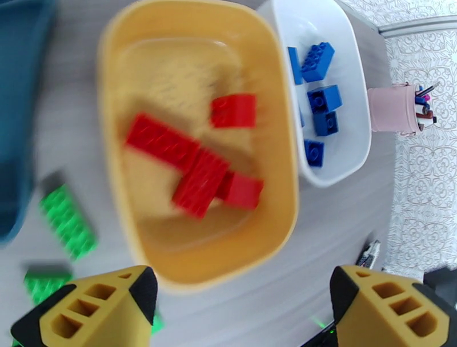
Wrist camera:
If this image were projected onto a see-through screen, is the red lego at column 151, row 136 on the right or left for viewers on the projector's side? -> left
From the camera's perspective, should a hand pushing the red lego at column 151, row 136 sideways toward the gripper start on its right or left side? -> left
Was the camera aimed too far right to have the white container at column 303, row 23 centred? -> no
